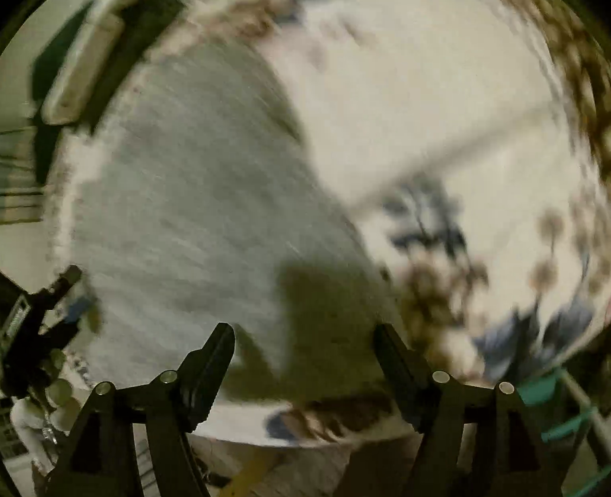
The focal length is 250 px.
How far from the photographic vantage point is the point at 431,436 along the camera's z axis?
0.134 feet

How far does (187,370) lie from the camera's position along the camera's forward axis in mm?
74

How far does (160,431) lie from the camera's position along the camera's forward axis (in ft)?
0.14

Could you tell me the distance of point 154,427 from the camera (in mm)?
43

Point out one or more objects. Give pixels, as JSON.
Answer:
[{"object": "pants", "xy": [194, 208]}]

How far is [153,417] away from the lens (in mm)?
47

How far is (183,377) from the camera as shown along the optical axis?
0.07m

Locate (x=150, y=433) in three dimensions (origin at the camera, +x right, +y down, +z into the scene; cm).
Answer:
(-4.2, 4.9, 4.1)

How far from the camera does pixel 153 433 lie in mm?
41

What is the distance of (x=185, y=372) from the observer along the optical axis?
7.2 cm
